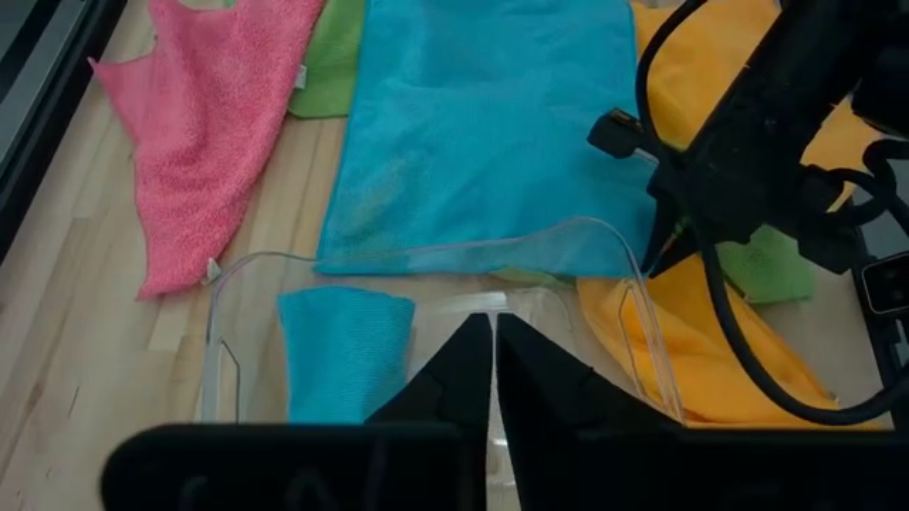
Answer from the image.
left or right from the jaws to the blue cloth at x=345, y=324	left
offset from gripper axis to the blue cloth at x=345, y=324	left: 3.3in; down: 3.5in
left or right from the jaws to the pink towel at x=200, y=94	left
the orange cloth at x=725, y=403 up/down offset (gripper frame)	down: 6.0in
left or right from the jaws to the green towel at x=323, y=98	left
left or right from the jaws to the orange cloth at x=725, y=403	right
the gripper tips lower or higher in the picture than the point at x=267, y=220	lower
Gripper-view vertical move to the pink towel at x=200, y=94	up
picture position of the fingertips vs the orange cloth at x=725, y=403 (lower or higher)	higher
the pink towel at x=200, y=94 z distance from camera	16.5in
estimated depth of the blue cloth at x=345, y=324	12.0in
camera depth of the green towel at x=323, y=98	17.1in
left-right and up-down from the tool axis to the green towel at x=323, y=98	left: 5.5in; up: 2.0in
